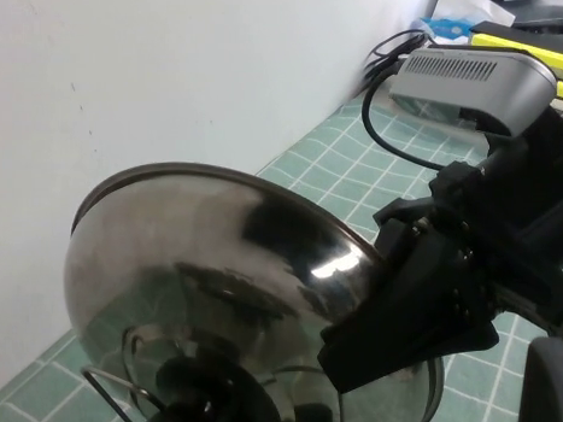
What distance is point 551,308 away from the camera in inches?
11.44

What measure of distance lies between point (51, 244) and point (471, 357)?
0.366 metres

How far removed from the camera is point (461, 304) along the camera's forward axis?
1.023 ft

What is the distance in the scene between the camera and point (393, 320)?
1.042ft

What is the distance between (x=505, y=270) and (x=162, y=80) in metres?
0.366

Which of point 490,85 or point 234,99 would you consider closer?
point 490,85

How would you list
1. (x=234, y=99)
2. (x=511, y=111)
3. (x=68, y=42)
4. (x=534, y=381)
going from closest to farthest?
(x=534, y=381), (x=511, y=111), (x=68, y=42), (x=234, y=99)

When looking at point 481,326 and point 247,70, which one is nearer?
point 481,326

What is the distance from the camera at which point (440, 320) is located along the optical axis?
31.5 centimetres

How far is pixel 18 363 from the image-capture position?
551mm

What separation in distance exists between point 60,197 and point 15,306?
0.272 ft

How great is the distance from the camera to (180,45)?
593 mm

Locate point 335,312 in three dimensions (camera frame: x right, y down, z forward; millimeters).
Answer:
(25, 47, 336)

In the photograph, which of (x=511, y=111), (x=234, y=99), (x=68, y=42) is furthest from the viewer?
(x=234, y=99)

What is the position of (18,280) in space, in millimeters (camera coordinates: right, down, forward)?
(-181, 48, 511)

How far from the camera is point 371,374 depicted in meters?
0.327

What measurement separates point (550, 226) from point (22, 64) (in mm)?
317

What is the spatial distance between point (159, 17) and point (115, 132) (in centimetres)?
9.3

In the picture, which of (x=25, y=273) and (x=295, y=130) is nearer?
(x=25, y=273)

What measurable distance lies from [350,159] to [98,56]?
1.687ft

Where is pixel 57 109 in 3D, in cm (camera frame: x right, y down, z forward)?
(-14.8, -6.8, 48.7)

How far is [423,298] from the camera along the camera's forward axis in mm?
312

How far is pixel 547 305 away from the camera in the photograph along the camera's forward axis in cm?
29.2
